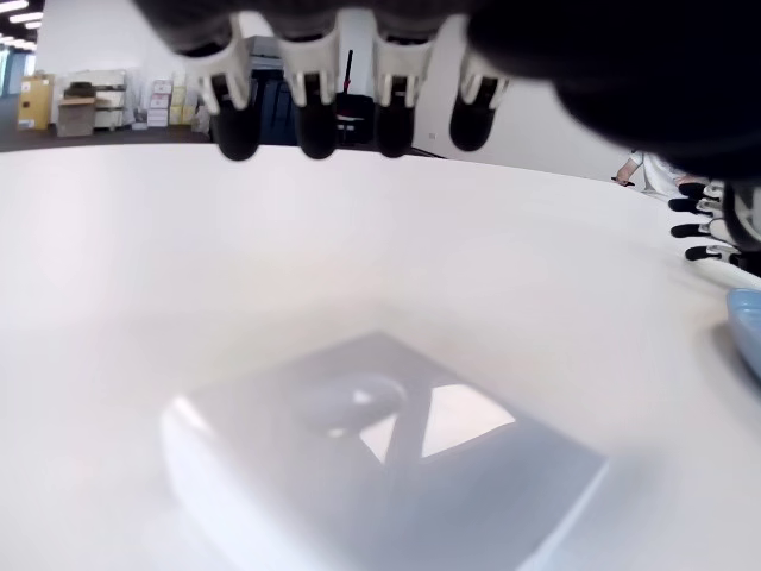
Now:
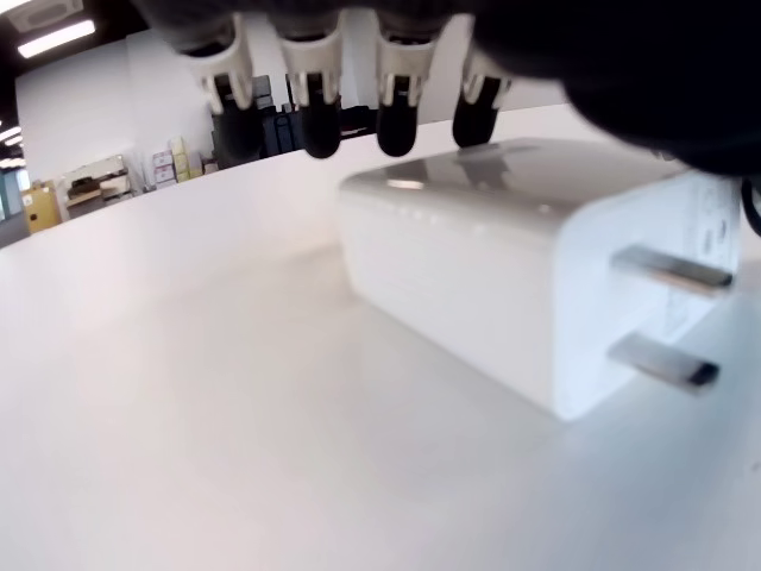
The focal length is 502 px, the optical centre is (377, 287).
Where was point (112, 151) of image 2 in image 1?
[117, 64]
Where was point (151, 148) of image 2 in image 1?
[155, 73]
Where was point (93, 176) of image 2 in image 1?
[92, 83]
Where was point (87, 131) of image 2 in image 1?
[102, 38]
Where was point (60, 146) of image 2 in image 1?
[72, 45]
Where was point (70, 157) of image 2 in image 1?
[78, 58]
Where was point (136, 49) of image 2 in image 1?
out of view
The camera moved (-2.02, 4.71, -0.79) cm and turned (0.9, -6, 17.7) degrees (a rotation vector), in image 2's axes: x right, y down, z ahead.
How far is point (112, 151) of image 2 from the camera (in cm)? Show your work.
Match in image 1: (117, 64)
Lens distortion: too large to triangulate
Depth by eye ≈ 449.0 cm
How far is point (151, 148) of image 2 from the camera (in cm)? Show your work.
Match in image 1: (155, 73)
Lens distortion: too large to triangulate
Depth by eye ≈ 467.9 cm
